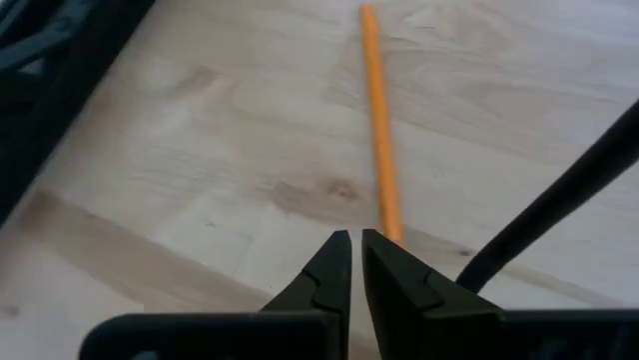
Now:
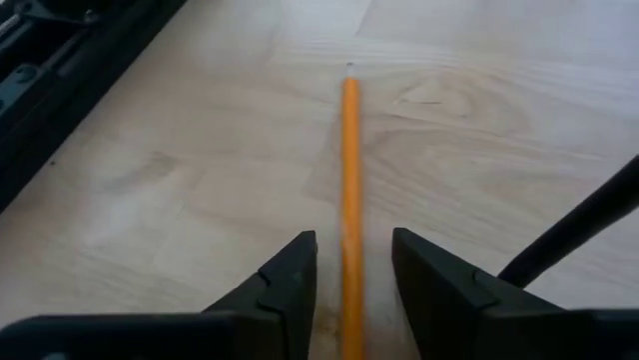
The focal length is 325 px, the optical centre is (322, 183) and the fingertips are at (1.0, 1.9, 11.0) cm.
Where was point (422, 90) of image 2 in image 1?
[420, 16]
